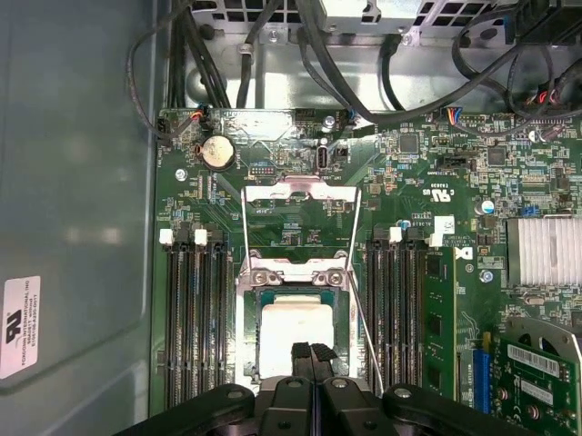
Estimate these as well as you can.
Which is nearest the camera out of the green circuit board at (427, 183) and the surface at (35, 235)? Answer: The surface at (35, 235).
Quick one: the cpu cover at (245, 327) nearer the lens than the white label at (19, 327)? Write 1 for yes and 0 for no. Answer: 0
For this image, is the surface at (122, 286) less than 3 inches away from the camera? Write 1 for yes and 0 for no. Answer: 0
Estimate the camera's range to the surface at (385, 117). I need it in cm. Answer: About 22.5 centimetres.
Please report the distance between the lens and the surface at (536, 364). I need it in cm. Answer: About 17.8 centimetres.
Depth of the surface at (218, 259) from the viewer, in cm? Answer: About 22.2 centimetres.
